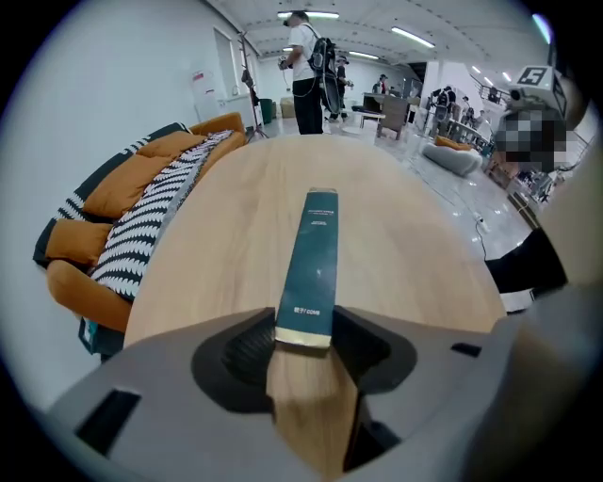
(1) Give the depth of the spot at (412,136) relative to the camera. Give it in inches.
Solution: Roughly 95.6 in from the viewpoint.
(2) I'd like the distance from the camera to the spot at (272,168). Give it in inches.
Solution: Somewhere near 10.9 in.
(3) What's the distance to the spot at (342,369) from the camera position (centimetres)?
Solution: Around 8.5 cm.
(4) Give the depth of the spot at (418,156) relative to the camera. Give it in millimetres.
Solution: About 1532 mm from the camera.
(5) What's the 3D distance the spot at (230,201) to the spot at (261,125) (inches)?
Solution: Roughly 151.7 in in a straight line.
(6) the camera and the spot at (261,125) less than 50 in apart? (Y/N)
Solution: N.
